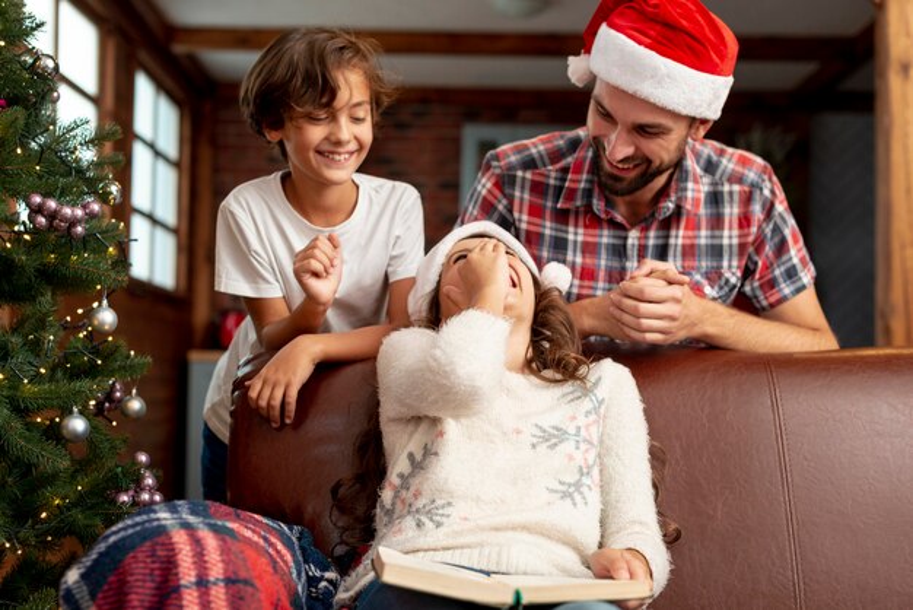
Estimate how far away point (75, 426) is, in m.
1.847
